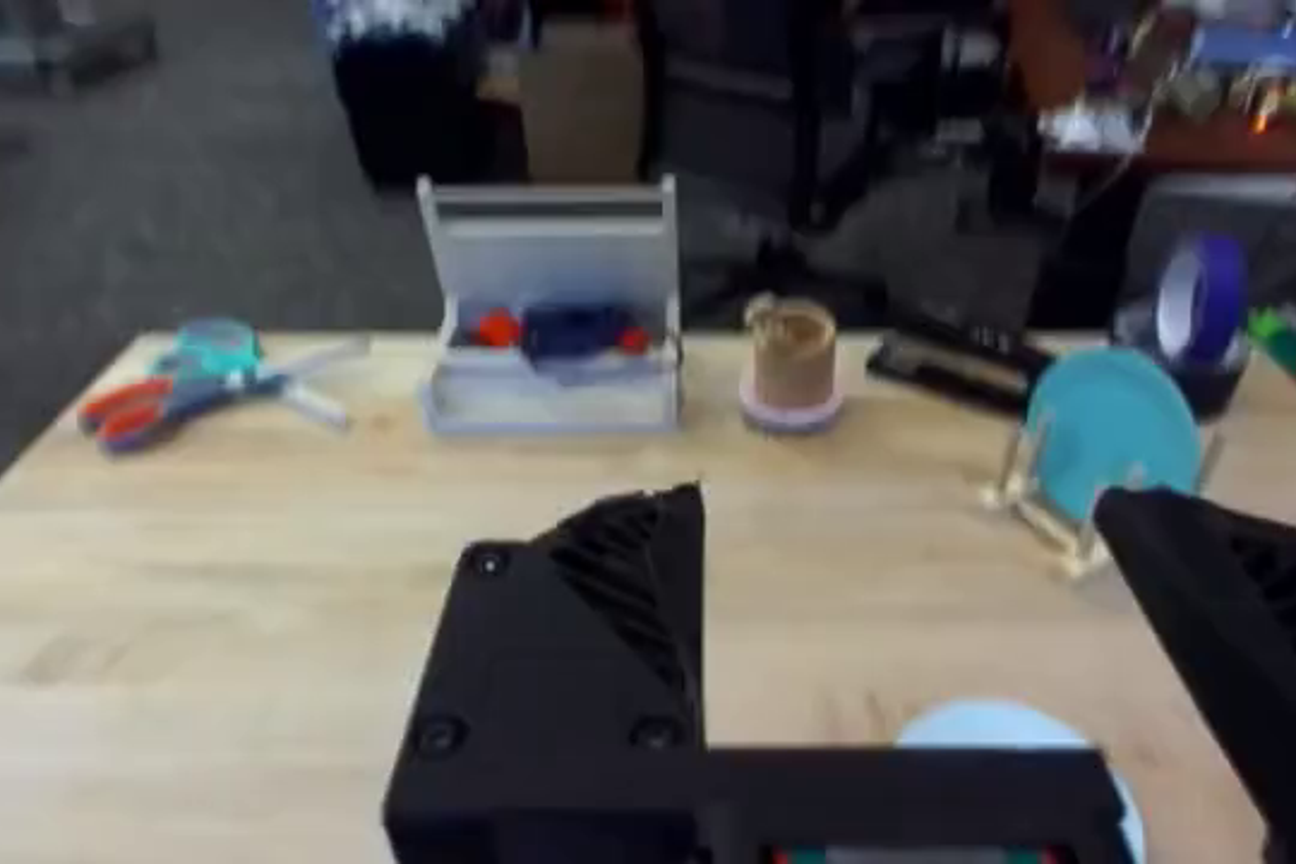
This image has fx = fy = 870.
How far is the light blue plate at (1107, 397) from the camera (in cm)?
52.6
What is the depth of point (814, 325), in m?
0.627
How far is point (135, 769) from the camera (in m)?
0.432
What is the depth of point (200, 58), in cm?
470.4
